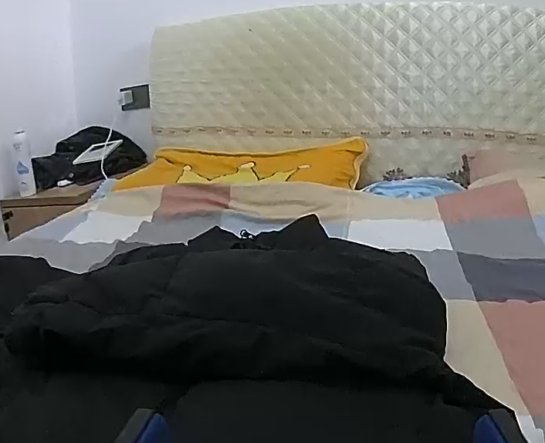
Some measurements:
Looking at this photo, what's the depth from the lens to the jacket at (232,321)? ~41.4 cm
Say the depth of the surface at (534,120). ~108.0 cm
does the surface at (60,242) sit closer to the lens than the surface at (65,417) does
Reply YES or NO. NO
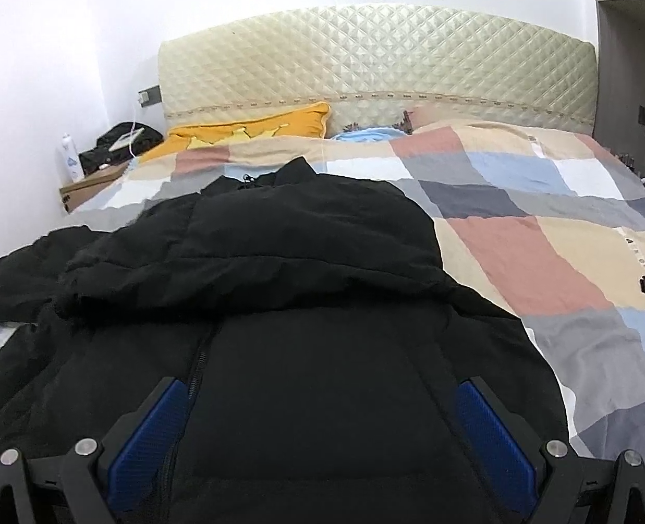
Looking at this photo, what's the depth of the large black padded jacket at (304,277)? ~28.8 cm
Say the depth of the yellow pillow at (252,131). ~91.6 cm
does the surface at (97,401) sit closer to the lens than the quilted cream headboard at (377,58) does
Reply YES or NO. YES
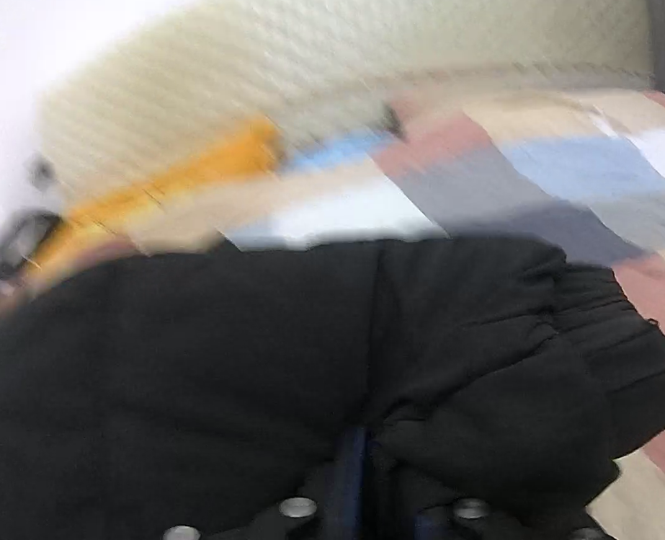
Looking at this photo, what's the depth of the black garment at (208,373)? ~7.9 cm
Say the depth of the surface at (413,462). ~6.8 cm
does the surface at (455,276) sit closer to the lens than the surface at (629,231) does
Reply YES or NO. YES
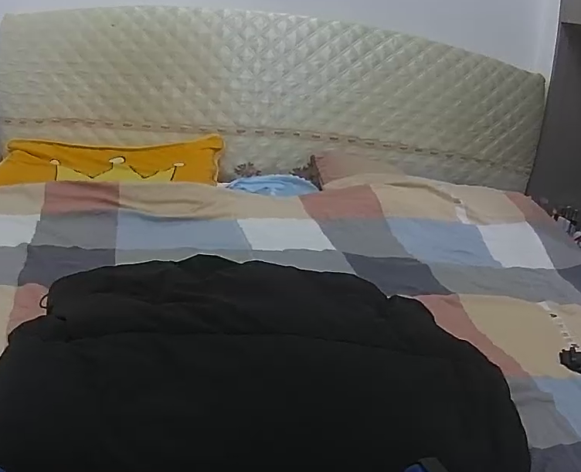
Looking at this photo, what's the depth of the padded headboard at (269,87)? ~136.4 cm
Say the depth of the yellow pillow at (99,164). ~114.5 cm
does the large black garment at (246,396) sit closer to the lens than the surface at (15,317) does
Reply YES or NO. YES
